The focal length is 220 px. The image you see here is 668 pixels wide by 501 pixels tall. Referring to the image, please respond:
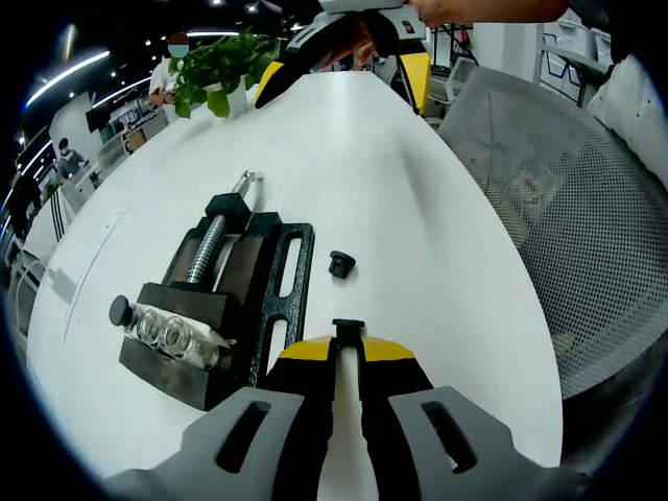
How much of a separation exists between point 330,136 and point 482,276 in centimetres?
30.6

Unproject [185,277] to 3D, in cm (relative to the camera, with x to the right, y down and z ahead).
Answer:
(-11.2, 2.3, 12.8)

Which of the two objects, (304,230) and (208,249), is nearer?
(208,249)

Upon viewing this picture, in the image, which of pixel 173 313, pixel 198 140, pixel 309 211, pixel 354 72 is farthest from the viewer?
pixel 354 72

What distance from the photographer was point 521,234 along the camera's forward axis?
0.562ft

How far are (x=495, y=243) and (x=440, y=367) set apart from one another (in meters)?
0.124

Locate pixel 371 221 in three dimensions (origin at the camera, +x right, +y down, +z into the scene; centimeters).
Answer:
(2.5, -2.0, 19.1)

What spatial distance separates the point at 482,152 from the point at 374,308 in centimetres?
25.9

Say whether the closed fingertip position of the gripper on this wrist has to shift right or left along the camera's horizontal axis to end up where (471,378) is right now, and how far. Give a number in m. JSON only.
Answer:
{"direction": "right", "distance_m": 0.074}

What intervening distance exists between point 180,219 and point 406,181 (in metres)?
0.274

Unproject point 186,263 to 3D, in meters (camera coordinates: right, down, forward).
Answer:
(-0.119, 0.014, 0.137)

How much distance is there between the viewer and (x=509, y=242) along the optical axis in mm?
166

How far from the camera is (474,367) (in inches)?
4.04

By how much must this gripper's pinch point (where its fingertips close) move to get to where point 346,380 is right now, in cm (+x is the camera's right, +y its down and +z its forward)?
(-0.1, 1.8, -0.8)

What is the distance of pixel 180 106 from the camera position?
1.307 ft

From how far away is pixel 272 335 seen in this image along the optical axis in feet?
0.417

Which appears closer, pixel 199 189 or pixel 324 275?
pixel 324 275

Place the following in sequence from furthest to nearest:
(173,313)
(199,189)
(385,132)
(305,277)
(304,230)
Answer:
(385,132)
(199,189)
(304,230)
(305,277)
(173,313)

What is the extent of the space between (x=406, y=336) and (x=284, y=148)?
309mm

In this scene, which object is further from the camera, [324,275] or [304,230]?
[304,230]

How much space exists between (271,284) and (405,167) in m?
0.207

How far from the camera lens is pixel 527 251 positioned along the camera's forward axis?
16.0 cm

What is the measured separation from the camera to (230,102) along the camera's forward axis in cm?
47.9

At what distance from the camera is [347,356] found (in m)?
0.119

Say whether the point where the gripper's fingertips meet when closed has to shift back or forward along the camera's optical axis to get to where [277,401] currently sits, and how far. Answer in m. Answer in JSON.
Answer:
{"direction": "back", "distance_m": 0.062}

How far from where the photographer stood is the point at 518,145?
0.184 metres

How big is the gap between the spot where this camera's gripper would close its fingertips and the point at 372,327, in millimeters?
21
